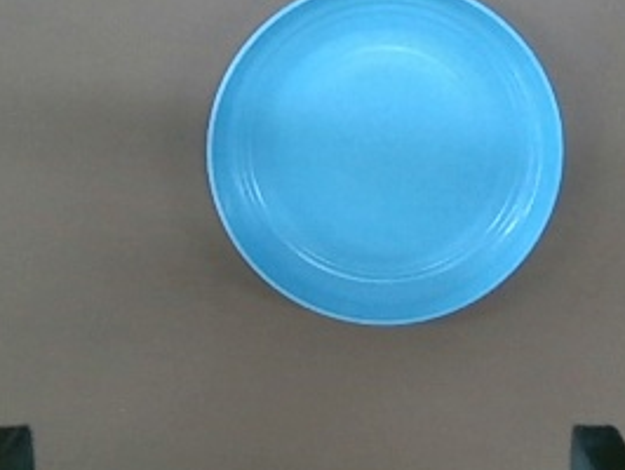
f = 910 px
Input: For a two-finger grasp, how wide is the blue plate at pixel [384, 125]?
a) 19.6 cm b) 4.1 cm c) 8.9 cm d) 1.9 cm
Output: a)
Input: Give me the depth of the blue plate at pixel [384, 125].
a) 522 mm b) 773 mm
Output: a)
